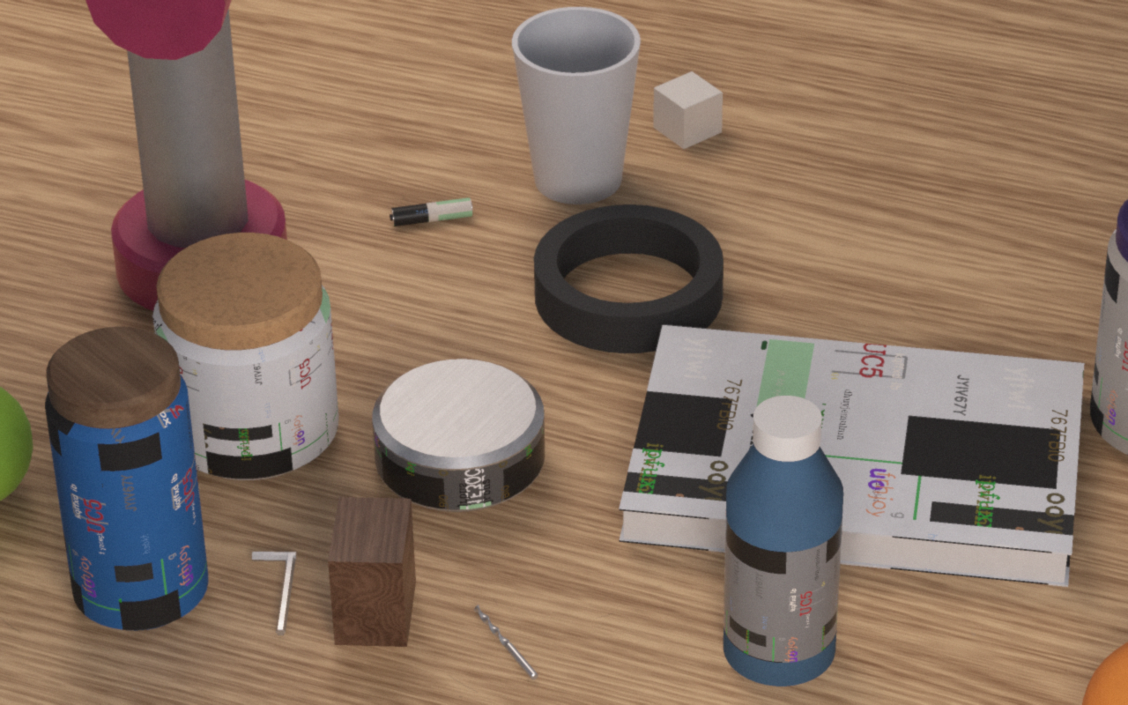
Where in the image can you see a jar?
[126,478]

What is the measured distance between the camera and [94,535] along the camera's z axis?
146.2 centimetres

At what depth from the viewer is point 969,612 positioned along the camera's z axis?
1.50 m

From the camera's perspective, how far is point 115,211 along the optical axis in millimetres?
1772

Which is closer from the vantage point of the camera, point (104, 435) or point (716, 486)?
point (104, 435)

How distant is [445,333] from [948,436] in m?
0.28

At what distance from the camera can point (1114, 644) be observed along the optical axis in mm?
1486

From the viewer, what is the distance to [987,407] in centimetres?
159.2

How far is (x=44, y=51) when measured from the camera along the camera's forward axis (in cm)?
190.3

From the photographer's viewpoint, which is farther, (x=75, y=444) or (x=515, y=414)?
(x=515, y=414)

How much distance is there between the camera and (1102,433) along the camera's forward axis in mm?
1595

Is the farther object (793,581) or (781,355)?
(781,355)

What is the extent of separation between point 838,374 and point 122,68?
1.694ft

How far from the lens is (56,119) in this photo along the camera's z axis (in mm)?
1845

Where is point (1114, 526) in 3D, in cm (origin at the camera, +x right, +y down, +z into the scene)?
(26.7, 8.5, 155.1)

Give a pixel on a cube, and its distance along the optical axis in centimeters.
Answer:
(687,109), 179.7 centimeters

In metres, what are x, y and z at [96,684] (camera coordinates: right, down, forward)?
(-0.216, 0.153, 1.475)

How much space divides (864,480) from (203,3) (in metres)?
0.40

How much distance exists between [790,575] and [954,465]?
16.5 centimetres
